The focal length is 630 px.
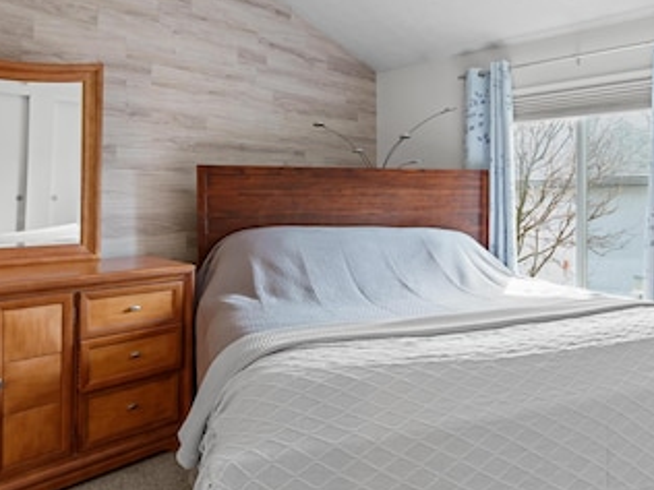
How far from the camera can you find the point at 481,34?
372 centimetres

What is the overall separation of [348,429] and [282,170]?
228cm

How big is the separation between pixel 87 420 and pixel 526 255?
109 inches

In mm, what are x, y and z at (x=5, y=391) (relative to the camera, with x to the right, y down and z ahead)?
(-1146, 524, 2422)

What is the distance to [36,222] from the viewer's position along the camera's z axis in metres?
2.94

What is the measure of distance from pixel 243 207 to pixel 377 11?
4.82ft

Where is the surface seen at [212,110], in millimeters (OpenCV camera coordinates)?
(-655, -791, 3705)

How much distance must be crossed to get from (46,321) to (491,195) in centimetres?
255

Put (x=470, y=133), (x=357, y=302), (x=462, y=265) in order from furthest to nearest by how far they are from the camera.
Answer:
(x=470, y=133)
(x=462, y=265)
(x=357, y=302)

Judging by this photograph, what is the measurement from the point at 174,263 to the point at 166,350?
1.28 feet

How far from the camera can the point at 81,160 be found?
3.07 meters

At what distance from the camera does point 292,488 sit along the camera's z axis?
1392 millimetres

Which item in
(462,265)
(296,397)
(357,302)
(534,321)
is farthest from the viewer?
(462,265)

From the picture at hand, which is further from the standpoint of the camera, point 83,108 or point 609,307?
point 83,108

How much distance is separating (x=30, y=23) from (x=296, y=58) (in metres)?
1.60

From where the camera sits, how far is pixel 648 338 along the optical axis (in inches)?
70.4

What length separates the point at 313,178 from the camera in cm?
362

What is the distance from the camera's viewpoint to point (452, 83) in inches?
162

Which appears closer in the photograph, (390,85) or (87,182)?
(87,182)

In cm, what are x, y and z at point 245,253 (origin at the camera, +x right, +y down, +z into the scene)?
(-37, 3, 300)

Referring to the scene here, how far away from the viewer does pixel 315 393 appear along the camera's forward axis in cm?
152

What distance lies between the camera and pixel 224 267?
300cm

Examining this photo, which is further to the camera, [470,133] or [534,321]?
[470,133]
